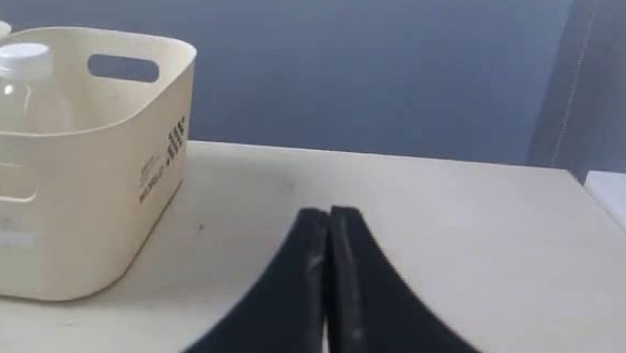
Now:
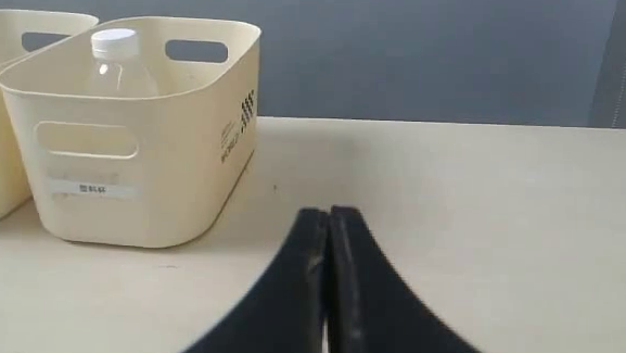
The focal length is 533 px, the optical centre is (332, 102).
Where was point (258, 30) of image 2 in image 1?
[194, 51]
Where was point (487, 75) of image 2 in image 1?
[431, 104]
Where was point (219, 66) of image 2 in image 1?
[148, 88]
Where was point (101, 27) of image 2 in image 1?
[8, 40]
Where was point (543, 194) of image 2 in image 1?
[484, 241]
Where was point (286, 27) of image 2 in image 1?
[227, 43]
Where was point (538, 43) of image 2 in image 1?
[482, 76]
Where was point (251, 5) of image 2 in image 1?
[189, 18]
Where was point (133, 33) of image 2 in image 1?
[47, 49]
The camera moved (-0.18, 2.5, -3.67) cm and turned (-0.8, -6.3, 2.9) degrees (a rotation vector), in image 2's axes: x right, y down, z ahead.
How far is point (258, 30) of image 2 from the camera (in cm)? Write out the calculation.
Match in image 1: (194, 51)
Lens distortion: small
With the camera's turn undone = (194, 51) rotated by (0.8, 6.3, -2.9) degrees = (252, 50)
Parallax in y = 50 - 30 = 20 px
Pixels from centre = 50 - 102 = -52 px
Depth = (focal length * move down - pixels from centre * move ahead) / parallax = (533 * 2.5 - (-52) * (-3.67)) / 20 = (1332.5 - 190.84) / 20 = 1141.66 / 20 = 57.1 cm
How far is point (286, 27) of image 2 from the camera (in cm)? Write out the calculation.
Match in image 1: (227, 43)
Lens distortion: small
With the camera's turn undone = (227, 43) rotated by (0.8, 6.3, -2.9) degrees = (284, 40)
Parallax in y = 40 - 27 = 13 px
Pixels from centre = 40 - 102 = -62 px
Depth = (focal length * move down - pixels from centre * move ahead) / parallax = (533 * 2.5 - (-62) * (-3.67)) / 13 = (1332.5 - 227.54) / 13 = 1104.96 / 13 = 85.0 cm
